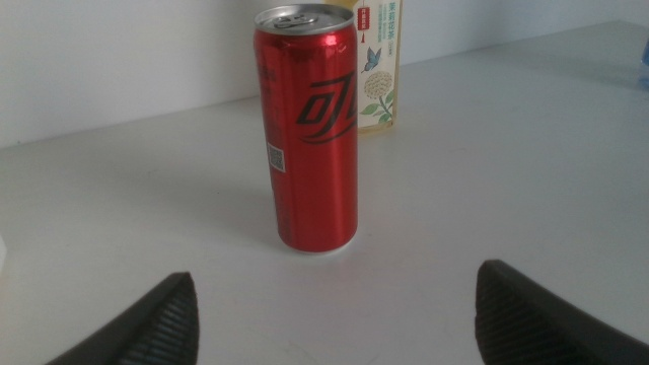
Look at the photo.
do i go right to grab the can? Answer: no
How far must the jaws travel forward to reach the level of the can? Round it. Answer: 6 inches
